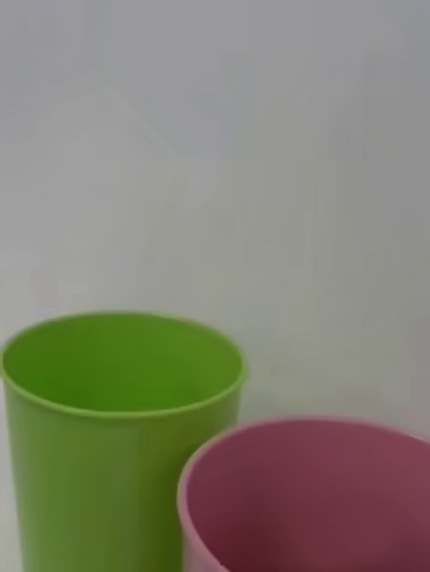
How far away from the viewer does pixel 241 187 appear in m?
0.56

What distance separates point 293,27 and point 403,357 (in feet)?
0.80

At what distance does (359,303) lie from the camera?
492mm

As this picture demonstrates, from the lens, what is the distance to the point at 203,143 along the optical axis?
57.7 centimetres

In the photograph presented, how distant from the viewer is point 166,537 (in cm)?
40.4

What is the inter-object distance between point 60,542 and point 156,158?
13.99 inches

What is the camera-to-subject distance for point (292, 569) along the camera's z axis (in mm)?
400

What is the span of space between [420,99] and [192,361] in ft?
0.77

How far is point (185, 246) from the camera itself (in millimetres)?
615

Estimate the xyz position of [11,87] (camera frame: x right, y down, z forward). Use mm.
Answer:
(-232, -223, 781)

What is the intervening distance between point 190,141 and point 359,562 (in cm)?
36.8

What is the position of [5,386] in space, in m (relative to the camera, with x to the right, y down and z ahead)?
(-0.125, 0.060, 0.391)

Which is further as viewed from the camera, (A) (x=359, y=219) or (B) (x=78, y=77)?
(B) (x=78, y=77)

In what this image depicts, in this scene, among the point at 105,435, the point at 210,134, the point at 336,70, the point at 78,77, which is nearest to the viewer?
the point at 105,435

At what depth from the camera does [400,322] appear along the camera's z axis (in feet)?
1.54

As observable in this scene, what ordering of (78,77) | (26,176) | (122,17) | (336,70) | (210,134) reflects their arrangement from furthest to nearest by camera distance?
(26,176)
(78,77)
(122,17)
(210,134)
(336,70)

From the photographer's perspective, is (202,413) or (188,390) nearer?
(202,413)

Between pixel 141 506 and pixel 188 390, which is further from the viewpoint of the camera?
pixel 188 390

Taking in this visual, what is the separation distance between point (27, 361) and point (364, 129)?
0.918ft

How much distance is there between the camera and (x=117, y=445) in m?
0.37

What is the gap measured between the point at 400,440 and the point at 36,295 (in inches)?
22.30

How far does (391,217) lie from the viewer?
46.3 centimetres

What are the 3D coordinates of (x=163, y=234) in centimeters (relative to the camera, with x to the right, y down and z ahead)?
(-4.9, -4.7, 63.4)
